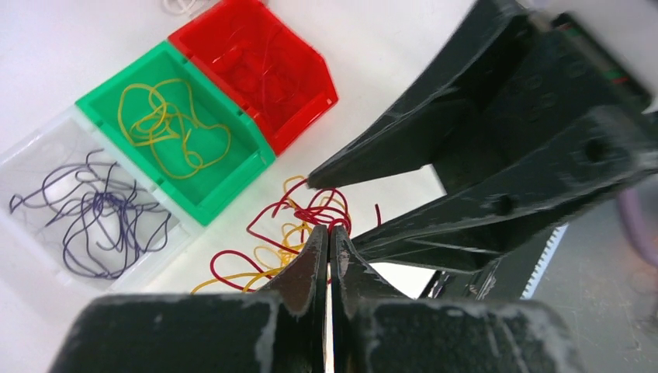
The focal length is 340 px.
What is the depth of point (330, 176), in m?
0.17
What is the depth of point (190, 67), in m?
0.38
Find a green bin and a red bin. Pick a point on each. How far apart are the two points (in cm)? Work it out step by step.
Green bin: at (240, 183), depth ≈ 40.1 cm
Red bin: at (310, 116), depth ≈ 43.8 cm
Difference in the image plane ≈ 11.9 cm
Depth difference = 43.8 − 40.1 = 3.7 cm
Straight-line distance = √(difference in the image plane² + depth difference²) = √(11.9² + 3.7²) = 12.5 cm
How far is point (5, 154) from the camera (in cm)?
32.5
